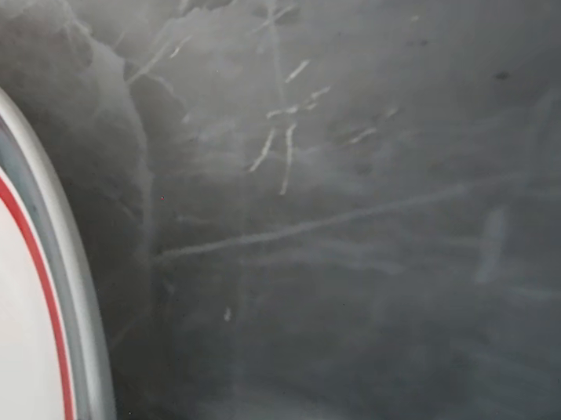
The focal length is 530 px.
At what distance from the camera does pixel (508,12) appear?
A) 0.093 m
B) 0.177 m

A) 0.093 m

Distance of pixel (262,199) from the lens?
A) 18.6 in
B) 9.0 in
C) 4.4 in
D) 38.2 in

C) 4.4 in

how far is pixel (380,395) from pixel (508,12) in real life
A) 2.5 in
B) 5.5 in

A) 2.5 in

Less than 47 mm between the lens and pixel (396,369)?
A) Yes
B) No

B) No

